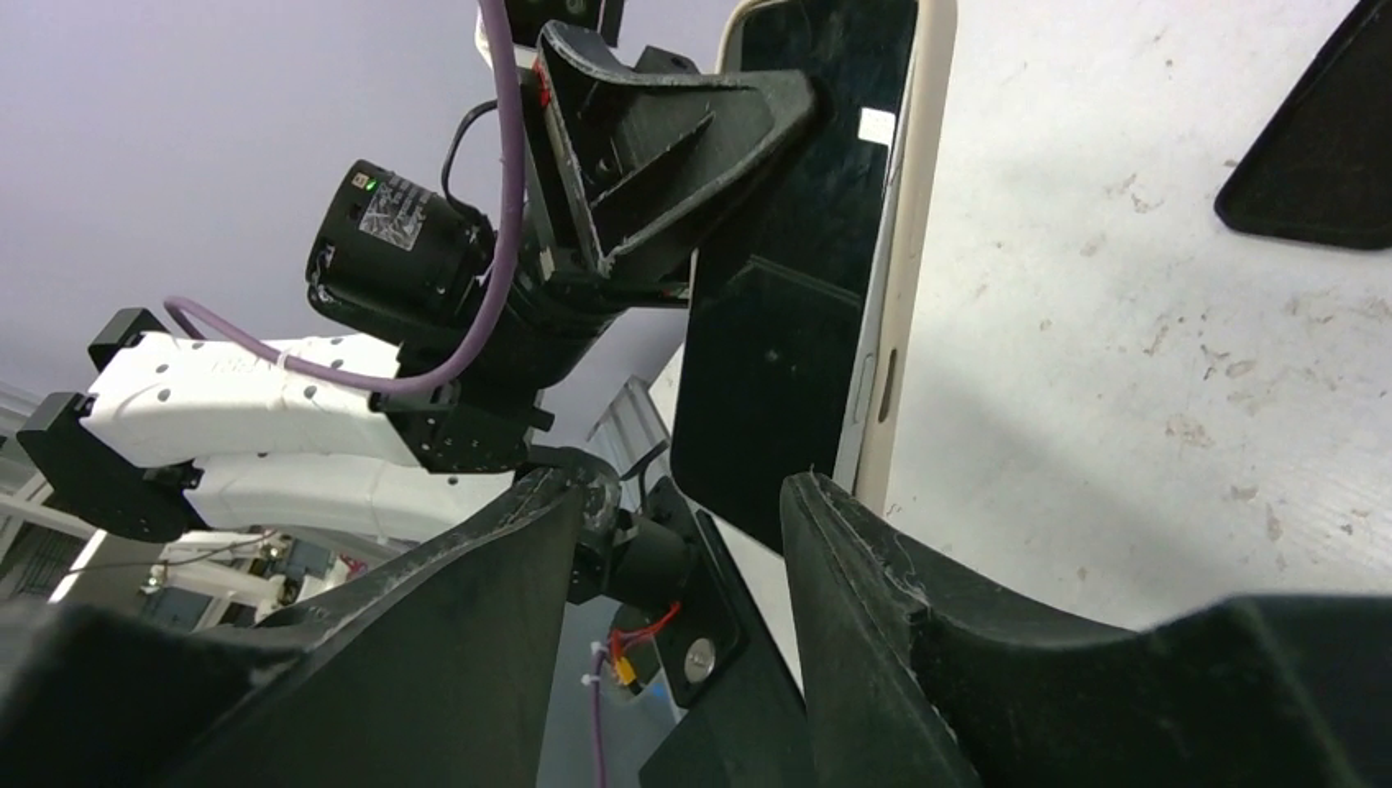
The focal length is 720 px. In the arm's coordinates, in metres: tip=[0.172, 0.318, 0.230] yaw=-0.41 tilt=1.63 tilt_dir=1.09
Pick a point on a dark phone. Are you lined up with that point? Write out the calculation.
Dark phone: at (780, 312)
Going straight down, the gripper lands at: (1176, 734)
Offset right in the picture ≈ 0.016 m (as if seen from straight overhead; perspective puts the point's pixel left of the landing spot)
Offset up in the picture ≈ 0.058 m
Picture right, in the arm's axes = (cos(yaw), sin(yaw)) = (cos(-0.41), sin(-0.41)) = (0.917, -0.399)
Picture up, in the arm's axes = (-sin(yaw), cos(yaw)) = (0.399, 0.917)
Move = offset right × picture right + offset up × picture up = 0.016 × (0.917, -0.399) + 0.058 × (0.399, 0.917) = (0.038, 0.047) m
Goal = tip + move = (0.172, 0.318) + (0.038, 0.047) = (0.210, 0.365) m
Distance to move = √(0.038² + 0.047²) = 0.060 m
Lined up (within 0.02 m)? 0.060 ≥ 0.02, so no
